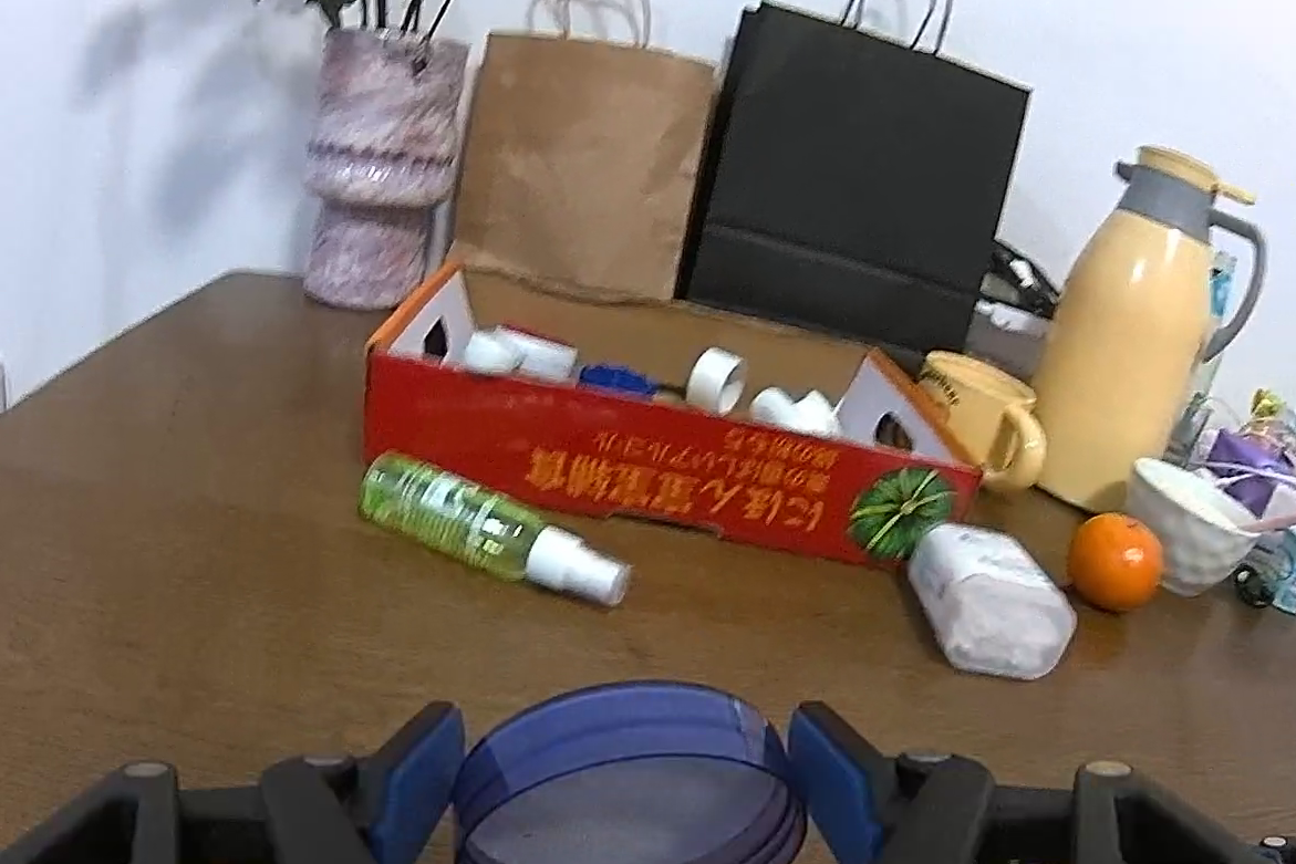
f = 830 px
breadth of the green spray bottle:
3.4 cm
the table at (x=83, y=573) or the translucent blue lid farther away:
the table
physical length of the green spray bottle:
13.1 cm
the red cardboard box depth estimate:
41.8 cm
